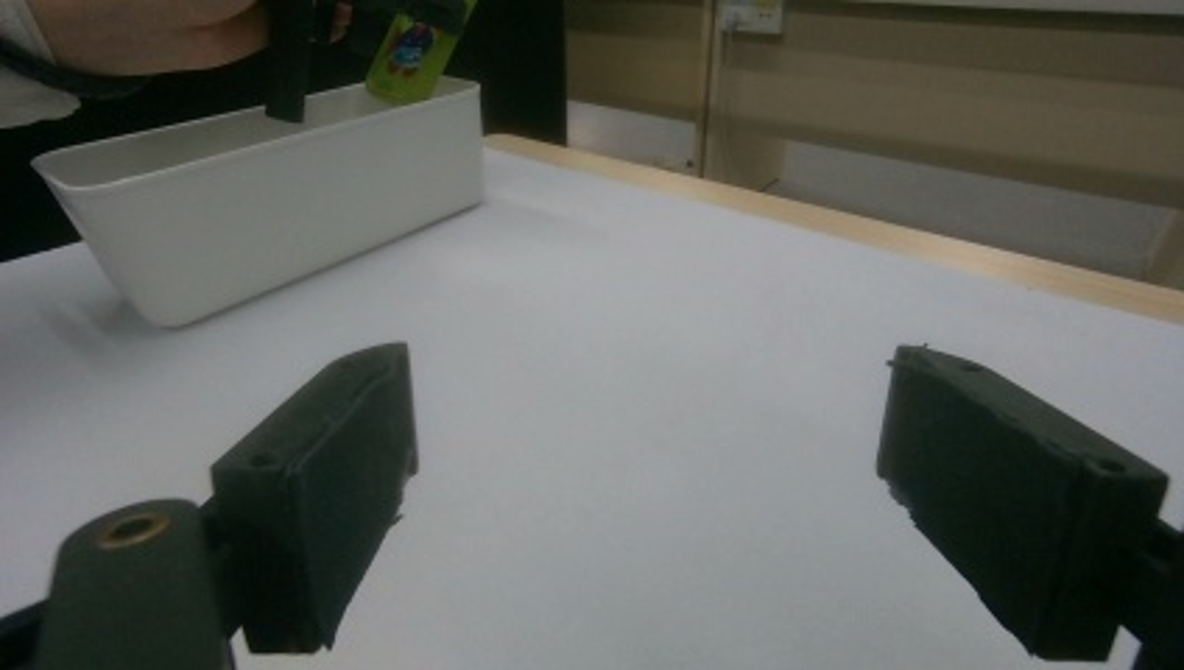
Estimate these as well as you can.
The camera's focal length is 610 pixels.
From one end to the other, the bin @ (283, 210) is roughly 26.1 cm.
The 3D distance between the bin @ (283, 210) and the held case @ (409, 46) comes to 15.8 cm.
